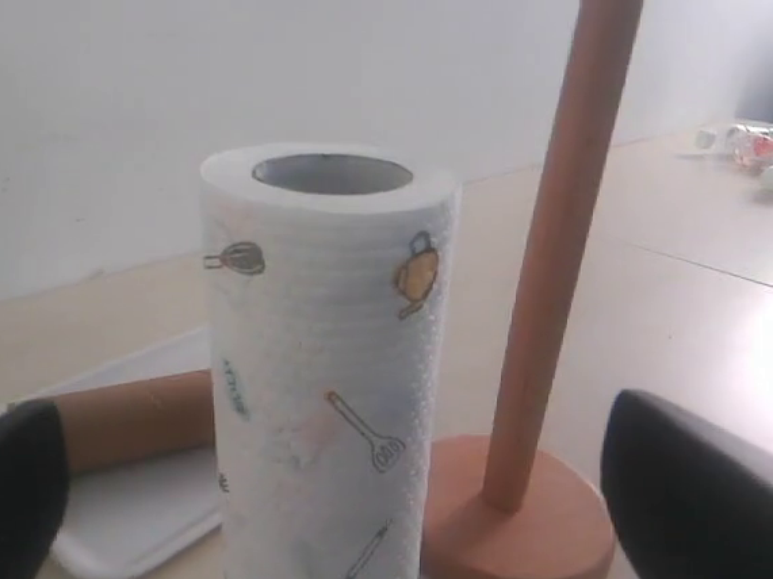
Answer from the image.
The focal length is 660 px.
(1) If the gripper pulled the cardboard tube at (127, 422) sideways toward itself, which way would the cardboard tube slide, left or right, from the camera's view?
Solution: right
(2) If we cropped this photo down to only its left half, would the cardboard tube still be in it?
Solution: yes
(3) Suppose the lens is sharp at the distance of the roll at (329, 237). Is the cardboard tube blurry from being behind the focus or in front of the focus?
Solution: behind the focus
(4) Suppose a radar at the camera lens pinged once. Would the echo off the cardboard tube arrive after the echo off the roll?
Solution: yes
